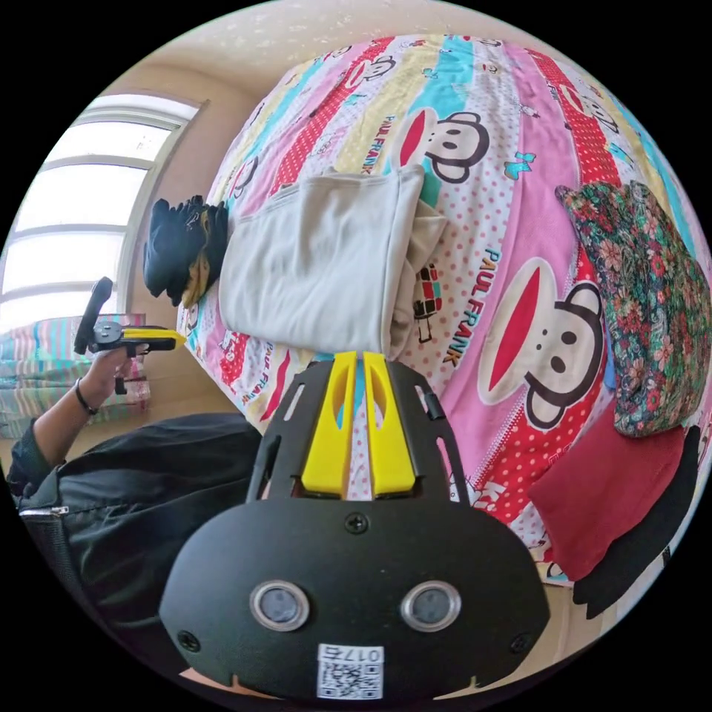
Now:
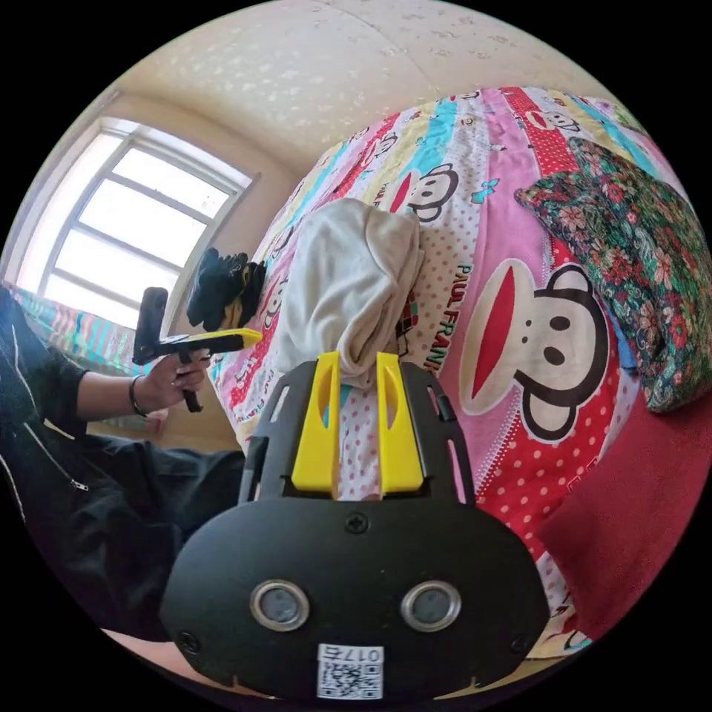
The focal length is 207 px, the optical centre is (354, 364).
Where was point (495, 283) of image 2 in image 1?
[521, 282]
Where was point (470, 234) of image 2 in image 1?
[501, 214]
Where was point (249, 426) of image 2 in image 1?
[258, 406]
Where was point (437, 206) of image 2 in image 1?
[464, 166]
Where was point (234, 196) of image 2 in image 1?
[177, 130]
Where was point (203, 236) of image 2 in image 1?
[145, 184]
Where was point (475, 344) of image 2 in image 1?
[495, 340]
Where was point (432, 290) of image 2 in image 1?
[457, 272]
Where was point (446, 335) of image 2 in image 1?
[469, 326]
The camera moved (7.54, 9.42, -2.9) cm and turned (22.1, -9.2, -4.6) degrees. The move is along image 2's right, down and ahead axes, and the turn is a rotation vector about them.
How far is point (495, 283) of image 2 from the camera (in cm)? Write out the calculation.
Same point in image 1: (521, 282)
Lens distortion: too large to triangulate
Depth by eye: about 22.0 cm
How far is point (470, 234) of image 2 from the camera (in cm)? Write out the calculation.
Same point in image 1: (501, 214)
Lens distortion: too large to triangulate
Depth by eye: about 25.7 cm
